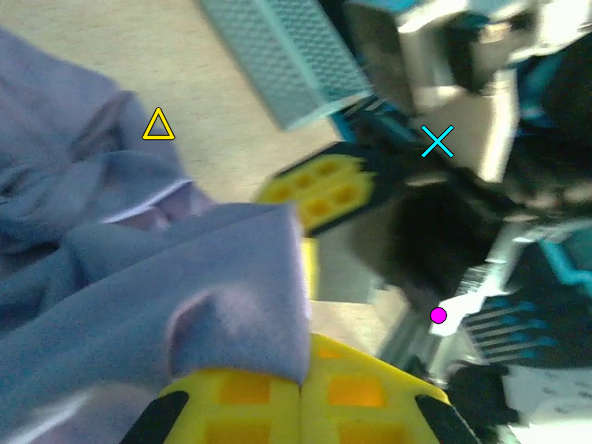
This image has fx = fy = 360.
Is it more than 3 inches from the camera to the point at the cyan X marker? yep
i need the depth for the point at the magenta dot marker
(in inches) 6.1 inches
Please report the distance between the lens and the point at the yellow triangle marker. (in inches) 15.4 inches
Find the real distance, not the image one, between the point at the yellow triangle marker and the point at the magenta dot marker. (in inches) 13.8 inches
